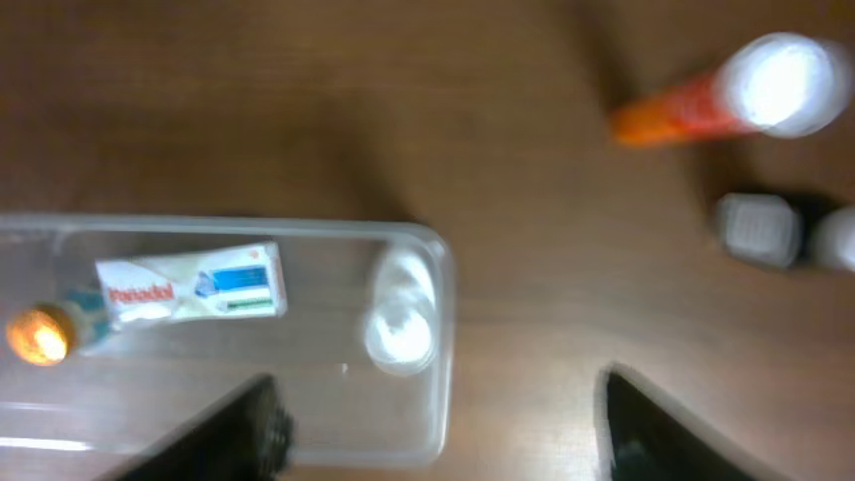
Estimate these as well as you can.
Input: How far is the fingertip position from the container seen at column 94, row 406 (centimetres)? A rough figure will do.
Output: 38 centimetres
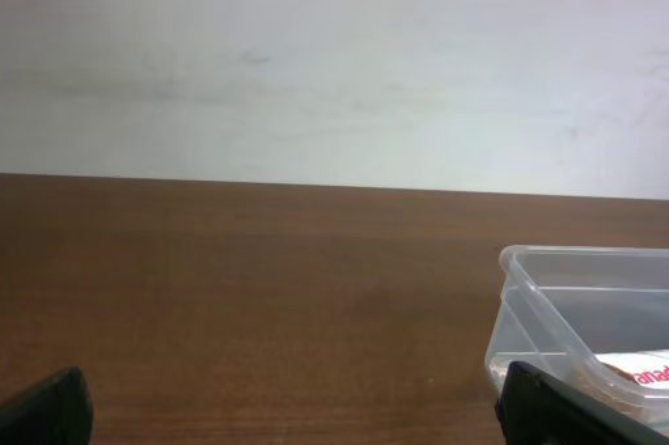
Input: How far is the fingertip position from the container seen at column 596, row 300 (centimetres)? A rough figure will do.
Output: 31 centimetres
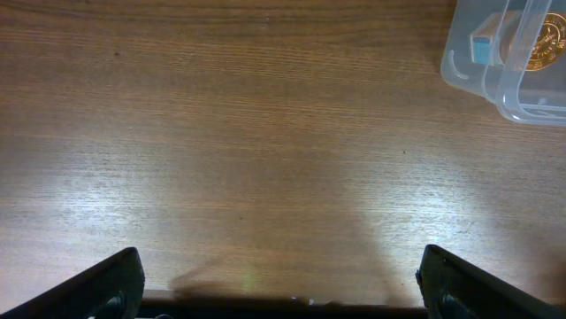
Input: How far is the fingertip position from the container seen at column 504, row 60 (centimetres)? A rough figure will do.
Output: 17 centimetres
